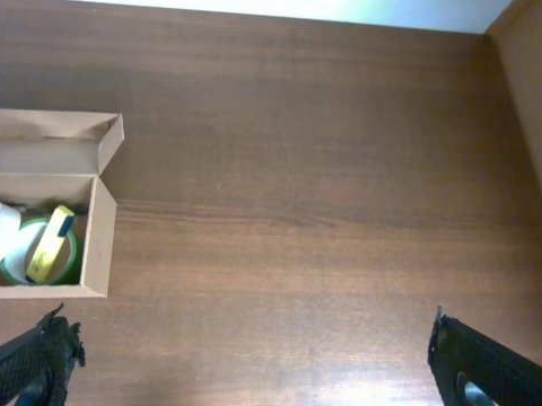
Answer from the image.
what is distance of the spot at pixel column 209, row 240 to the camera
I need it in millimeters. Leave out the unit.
526
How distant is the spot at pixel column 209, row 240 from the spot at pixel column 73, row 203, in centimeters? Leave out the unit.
19.8
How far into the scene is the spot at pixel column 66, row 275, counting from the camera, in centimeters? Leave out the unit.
44.5
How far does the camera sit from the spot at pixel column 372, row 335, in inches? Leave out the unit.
20.3
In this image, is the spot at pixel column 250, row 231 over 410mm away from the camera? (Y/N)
Y
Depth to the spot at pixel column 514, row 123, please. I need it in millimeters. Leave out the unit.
697
